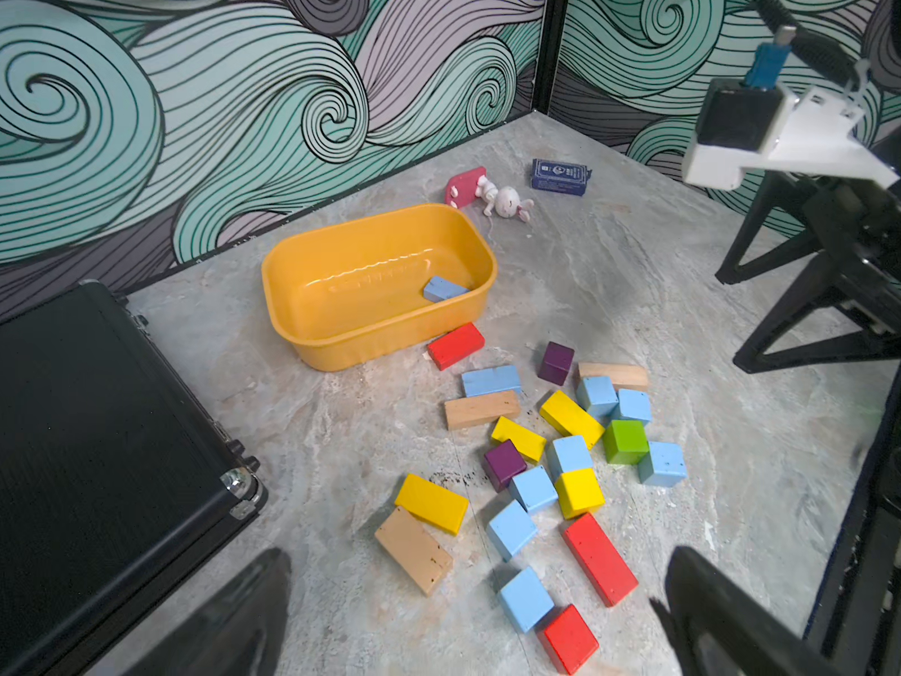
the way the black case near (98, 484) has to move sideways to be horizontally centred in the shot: right.
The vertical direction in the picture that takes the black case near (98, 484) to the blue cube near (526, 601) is down.
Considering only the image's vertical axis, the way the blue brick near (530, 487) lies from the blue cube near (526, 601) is up.
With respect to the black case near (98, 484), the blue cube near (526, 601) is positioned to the right in the frame.
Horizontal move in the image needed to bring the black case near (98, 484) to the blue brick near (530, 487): right.
